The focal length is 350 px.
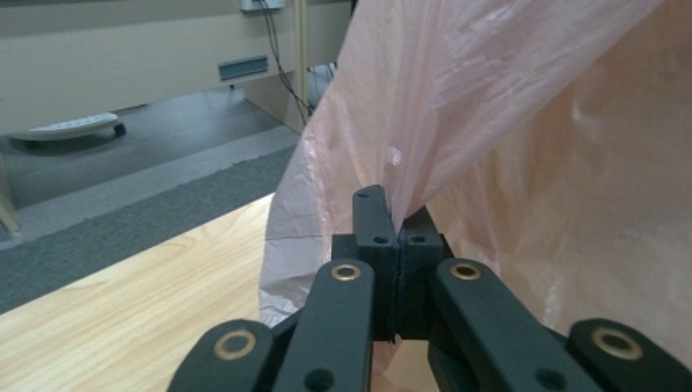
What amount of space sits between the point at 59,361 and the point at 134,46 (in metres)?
1.154

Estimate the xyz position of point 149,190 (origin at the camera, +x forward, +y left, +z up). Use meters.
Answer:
(1.353, 0.757, 0.019)

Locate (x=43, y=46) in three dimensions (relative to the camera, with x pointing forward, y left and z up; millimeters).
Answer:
(981, 847, 416)

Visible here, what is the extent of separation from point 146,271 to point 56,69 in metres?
1.067

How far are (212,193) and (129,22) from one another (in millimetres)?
614

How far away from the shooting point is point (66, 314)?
0.923ft

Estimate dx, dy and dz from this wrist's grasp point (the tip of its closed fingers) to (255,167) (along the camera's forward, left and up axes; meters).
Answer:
(1.400, 0.399, 0.126)

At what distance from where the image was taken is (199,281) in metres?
0.314

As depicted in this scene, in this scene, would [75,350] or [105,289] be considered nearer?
[75,350]

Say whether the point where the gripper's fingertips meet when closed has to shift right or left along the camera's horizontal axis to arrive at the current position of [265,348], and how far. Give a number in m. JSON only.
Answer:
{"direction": "left", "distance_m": 0.023}

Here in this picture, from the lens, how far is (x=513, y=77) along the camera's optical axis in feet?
0.275

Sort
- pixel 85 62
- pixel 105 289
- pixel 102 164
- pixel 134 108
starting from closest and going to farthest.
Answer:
1. pixel 105 289
2. pixel 85 62
3. pixel 102 164
4. pixel 134 108

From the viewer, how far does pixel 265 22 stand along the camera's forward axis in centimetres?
136.2

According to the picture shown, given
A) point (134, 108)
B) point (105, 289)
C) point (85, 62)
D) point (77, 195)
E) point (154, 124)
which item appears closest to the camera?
point (105, 289)

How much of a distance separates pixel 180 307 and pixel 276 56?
1.364 m

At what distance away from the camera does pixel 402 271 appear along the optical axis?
8.0 cm

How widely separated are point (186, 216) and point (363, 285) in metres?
1.312

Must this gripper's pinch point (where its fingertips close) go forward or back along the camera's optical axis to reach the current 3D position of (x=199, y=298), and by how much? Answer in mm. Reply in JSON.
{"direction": "forward", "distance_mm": 189}

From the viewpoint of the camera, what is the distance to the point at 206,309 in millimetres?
293

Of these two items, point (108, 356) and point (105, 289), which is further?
point (105, 289)

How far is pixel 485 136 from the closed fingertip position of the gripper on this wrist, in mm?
40

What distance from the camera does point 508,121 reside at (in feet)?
0.282

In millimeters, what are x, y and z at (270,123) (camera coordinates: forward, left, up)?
(1836, 396, 374)

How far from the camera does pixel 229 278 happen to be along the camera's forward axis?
0.319 m

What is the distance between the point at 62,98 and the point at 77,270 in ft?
1.720

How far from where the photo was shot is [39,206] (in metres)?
1.244

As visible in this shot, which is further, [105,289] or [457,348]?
[105,289]
